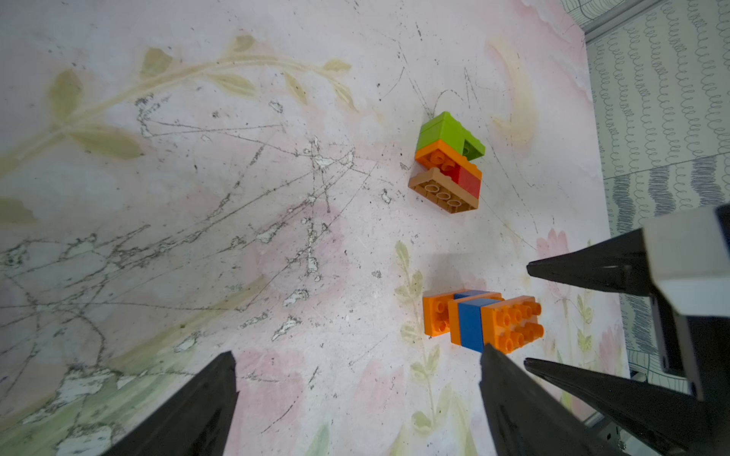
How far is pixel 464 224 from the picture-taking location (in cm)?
28.3

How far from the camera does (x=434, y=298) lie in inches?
9.19

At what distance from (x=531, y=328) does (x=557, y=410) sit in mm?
161

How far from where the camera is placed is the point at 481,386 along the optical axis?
0.099 metres

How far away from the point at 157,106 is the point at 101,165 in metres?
0.043

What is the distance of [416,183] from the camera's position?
0.238 meters

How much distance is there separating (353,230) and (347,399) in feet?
0.386

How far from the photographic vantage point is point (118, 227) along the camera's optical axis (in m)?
0.135

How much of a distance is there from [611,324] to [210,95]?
68.1 cm

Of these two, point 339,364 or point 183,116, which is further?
point 339,364

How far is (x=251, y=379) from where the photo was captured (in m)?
0.158

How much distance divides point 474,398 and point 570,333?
23.1 centimetres

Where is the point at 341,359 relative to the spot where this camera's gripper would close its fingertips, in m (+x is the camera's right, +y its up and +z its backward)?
(-0.014, -0.045, -0.095)

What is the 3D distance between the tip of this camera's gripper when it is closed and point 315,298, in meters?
0.096

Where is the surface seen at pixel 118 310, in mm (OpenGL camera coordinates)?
(-124, -43, -131)

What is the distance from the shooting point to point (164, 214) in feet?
0.477

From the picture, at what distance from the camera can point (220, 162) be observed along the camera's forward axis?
164 mm

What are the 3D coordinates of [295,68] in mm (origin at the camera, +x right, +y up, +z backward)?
(-50, 112, -199)

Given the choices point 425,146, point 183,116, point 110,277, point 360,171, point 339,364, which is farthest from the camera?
point 425,146

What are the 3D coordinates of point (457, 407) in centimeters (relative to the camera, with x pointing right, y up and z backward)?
(9.4, -16.7, -24.6)

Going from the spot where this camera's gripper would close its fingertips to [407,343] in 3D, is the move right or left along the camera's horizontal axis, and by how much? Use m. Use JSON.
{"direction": "right", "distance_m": 0.041}

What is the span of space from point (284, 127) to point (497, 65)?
1.110 feet

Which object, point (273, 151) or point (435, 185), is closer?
point (273, 151)

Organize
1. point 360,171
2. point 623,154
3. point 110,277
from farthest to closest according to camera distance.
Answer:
1. point 623,154
2. point 360,171
3. point 110,277

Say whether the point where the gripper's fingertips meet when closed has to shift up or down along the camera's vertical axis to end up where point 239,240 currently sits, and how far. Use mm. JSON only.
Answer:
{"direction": "up", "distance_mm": 39}

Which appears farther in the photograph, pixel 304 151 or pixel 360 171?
pixel 360 171

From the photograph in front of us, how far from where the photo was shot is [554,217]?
401 mm
